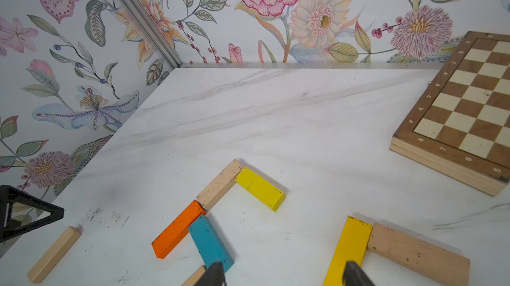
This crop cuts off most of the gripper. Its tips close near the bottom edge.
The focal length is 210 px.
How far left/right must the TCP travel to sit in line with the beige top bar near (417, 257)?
My estimate is 14.2 centimeters to the right.
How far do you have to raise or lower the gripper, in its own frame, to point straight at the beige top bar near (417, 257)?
It's 9.5 centimeters down.
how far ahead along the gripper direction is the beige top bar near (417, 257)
Around 8.8 centimeters forward.
